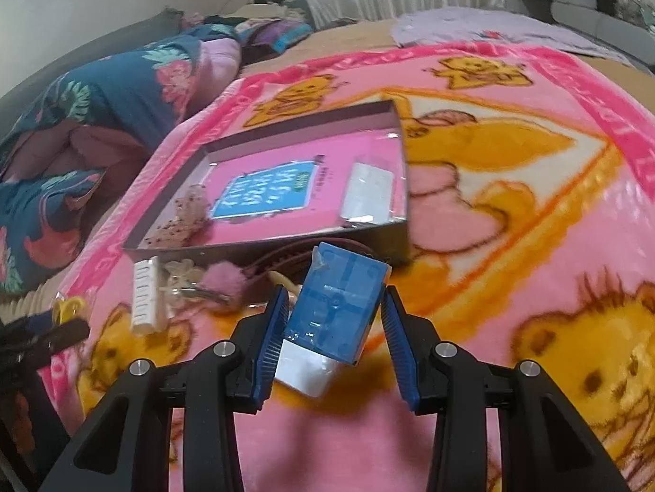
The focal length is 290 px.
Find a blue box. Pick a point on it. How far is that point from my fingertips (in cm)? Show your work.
Where the fingertips would meet: pixel (337, 302), depth ≈ 12.9 cm
Blue box: pixel (341, 294), depth ≈ 10.9 cm
Forward = object depth − fingertip depth = 10.9 − 12.9 = -2.0 cm
Right of the fingertips ≈ 0.1 cm
Down from the fingertips ≈ -0.9 cm
Straight-line distance = √(forward² + right² + down²) = √((-2.0)² + 0.1² + (-0.9)²) = 2.2 cm
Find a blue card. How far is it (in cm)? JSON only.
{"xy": [283, 187], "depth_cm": 31.3}
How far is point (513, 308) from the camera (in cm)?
15.3
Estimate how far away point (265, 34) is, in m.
1.14
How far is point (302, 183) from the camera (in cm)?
30.8
